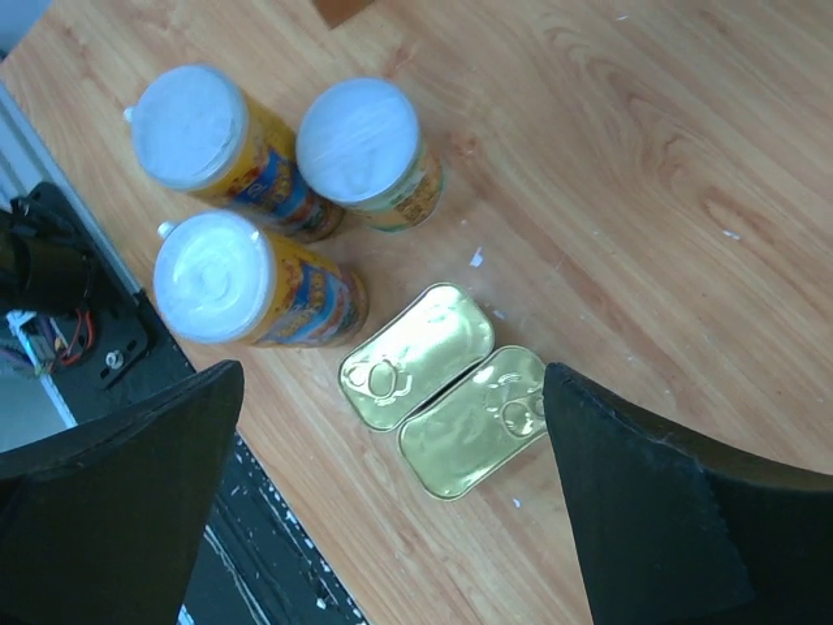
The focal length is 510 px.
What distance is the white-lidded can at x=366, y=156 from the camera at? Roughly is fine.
29cm

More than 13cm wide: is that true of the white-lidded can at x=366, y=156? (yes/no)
No

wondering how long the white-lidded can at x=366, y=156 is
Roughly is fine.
10cm

